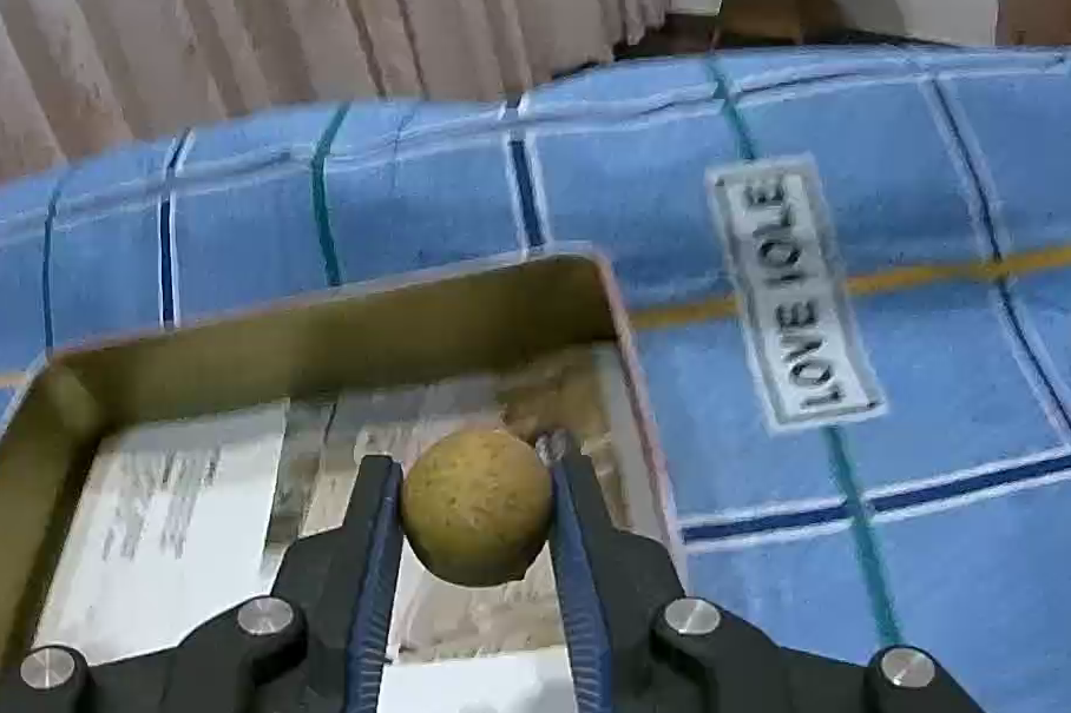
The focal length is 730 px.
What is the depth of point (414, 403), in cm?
23.7
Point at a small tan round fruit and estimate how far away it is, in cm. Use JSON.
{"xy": [475, 497], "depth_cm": 10.6}
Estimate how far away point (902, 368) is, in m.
0.20
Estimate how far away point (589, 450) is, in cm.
20.2
